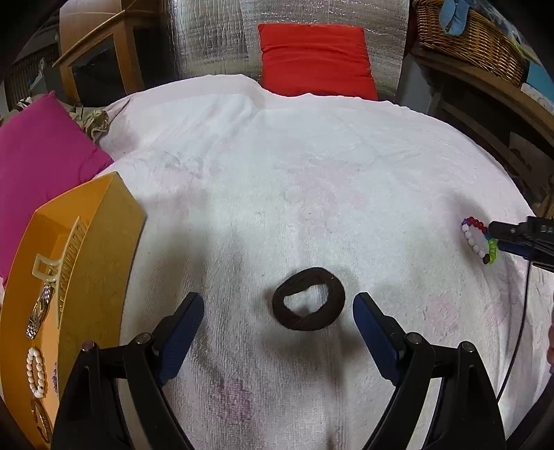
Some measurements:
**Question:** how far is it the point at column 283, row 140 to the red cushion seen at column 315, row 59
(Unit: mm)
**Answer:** 523 millimetres

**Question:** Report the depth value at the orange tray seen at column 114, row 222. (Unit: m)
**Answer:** 0.141 metres

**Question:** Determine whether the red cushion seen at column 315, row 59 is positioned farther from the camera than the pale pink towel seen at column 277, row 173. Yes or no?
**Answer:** Yes

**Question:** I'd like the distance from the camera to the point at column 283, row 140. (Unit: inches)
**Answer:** 11.3 inches

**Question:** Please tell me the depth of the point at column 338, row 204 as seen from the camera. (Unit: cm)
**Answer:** 19.4 centimetres

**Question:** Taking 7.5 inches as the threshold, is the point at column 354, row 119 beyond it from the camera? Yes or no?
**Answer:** Yes

